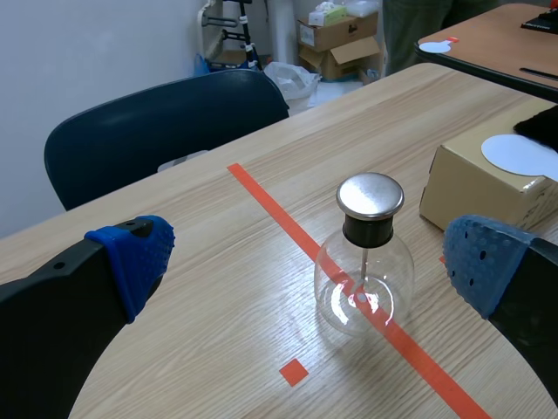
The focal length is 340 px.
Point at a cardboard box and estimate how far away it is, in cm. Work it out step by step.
Position in the image: (351, 30)
Opposite edges: (298, 37), (376, 30)
Size in the image = √((376 − 298)² + (37 − 30)²) = 78 px
Physical size ≈ 50.2 cm
Depth = focal length × physical size / size in the image = 340 × 50.2 / 78 = 218.8 cm
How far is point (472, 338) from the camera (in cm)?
32.5
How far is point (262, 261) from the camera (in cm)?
41.2
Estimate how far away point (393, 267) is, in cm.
29.0
